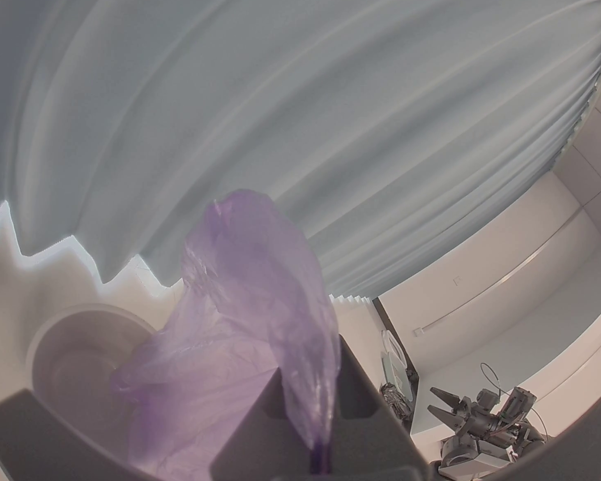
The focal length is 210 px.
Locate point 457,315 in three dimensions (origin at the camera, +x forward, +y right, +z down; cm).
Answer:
(178.4, 157.9, 79.4)

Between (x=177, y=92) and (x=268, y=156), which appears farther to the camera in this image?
(x=268, y=156)

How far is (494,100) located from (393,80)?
0.370 meters

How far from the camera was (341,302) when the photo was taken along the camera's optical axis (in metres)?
1.528

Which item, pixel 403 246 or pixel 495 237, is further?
pixel 495 237

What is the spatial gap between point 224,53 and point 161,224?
36.4cm

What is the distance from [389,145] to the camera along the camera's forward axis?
44.3 cm

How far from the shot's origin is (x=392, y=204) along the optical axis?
25.63 inches

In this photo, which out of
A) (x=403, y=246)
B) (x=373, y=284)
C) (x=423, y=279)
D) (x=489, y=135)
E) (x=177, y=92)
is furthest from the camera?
(x=423, y=279)

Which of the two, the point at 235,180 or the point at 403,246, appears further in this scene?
the point at 403,246

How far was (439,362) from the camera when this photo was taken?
1744 mm

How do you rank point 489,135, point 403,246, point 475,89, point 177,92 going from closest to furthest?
1. point 177,92
2. point 475,89
3. point 489,135
4. point 403,246

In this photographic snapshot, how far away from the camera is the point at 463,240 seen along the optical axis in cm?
182.5

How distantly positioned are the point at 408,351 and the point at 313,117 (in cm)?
238.9

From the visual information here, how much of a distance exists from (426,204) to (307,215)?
1.761ft

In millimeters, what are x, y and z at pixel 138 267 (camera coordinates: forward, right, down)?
(491, -431, 77)

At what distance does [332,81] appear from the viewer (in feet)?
0.959

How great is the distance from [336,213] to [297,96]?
300mm

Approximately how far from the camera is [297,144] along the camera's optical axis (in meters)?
0.342

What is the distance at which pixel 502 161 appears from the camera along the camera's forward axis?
70.7 cm

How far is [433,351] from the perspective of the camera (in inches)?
71.40

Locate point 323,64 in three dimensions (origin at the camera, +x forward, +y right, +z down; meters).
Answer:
(0.271, 0.033, -0.278)

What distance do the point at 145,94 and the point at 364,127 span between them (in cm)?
33.7
